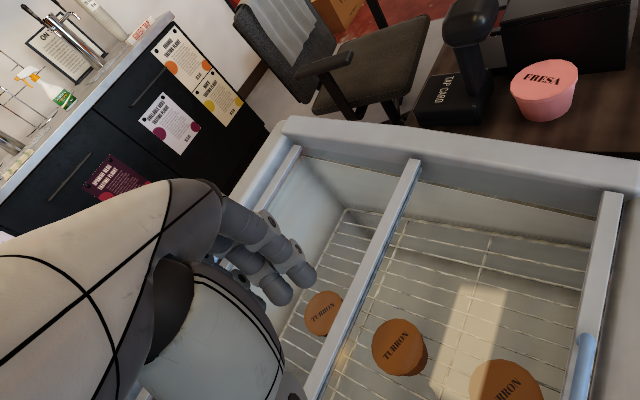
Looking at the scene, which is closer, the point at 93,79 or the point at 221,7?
the point at 93,79

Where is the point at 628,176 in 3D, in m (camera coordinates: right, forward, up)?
(0.379, 0.424, 0.029)

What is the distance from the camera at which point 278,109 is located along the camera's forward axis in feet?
8.64

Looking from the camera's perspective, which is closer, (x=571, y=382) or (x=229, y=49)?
(x=571, y=382)

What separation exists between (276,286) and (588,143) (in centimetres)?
51.8

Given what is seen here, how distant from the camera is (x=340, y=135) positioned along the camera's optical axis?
62.9 cm

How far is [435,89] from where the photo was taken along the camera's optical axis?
65.5 cm

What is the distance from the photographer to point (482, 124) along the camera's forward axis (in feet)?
2.01

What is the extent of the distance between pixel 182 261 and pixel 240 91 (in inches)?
124.69

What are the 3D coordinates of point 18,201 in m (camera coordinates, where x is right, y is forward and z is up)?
(-1.290, 1.478, -0.006)

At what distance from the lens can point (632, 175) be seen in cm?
42.3

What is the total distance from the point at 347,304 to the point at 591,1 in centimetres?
53.6

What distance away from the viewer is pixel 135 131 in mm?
1782

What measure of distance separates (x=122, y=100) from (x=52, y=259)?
1.97 metres

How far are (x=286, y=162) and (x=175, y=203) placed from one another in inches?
23.44

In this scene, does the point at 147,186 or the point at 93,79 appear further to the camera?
the point at 93,79

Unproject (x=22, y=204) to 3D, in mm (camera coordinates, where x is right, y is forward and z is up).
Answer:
(-1282, 1489, -19)

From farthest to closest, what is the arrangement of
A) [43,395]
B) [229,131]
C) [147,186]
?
1. [229,131]
2. [147,186]
3. [43,395]

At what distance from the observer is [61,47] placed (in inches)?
79.65

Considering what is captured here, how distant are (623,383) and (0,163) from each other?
2.54 metres

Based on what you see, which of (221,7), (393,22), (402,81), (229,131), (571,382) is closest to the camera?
(571,382)

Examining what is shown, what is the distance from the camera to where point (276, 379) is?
0.09 m

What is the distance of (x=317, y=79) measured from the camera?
150.3 cm
